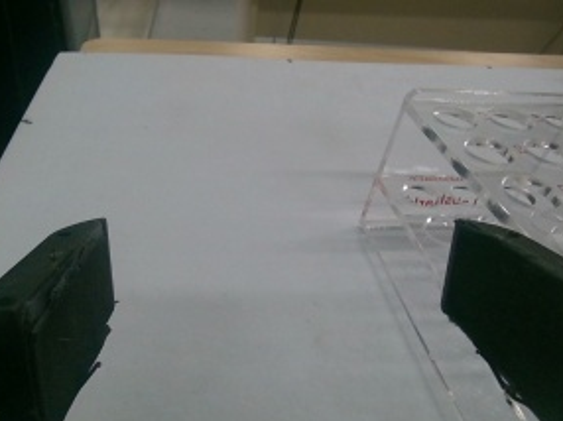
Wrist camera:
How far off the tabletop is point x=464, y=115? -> 7.1 cm
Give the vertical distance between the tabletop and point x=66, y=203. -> 0.0 cm
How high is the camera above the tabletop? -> 14.2 cm
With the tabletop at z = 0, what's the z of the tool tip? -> 6.6 cm
